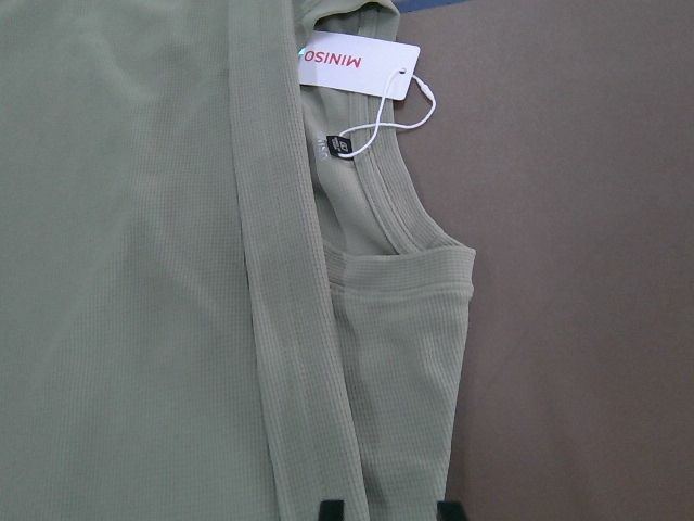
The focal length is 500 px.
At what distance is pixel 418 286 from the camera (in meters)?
0.25

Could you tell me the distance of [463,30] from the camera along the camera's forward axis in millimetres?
311

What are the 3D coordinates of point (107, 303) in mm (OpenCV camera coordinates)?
(-131, 24, 272)

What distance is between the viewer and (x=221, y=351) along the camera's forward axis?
256 millimetres

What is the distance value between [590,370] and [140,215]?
251mm

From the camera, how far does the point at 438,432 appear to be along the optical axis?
231 mm

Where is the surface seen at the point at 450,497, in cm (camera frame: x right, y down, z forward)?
(4.5, 10.6, 22.3)

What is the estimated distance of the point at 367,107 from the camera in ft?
0.97

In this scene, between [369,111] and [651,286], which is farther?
[369,111]

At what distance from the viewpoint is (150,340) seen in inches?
10.33

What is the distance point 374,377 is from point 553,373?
0.276ft

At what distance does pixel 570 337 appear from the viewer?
0.790 ft

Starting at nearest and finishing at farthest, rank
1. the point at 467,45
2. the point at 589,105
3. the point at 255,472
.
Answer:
the point at 255,472 → the point at 589,105 → the point at 467,45

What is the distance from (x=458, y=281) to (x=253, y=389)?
114 millimetres

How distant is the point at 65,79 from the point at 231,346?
222mm

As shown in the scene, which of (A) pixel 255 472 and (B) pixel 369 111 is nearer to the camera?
(A) pixel 255 472

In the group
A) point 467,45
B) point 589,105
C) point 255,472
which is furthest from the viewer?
point 467,45

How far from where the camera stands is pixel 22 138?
1.036 ft

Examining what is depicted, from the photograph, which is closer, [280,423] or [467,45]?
[280,423]

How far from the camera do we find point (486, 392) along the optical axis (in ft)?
0.77

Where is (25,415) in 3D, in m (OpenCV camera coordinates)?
(-0.165, 0.080, 0.256)

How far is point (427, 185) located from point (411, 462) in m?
0.14

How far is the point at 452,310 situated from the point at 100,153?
0.23 m
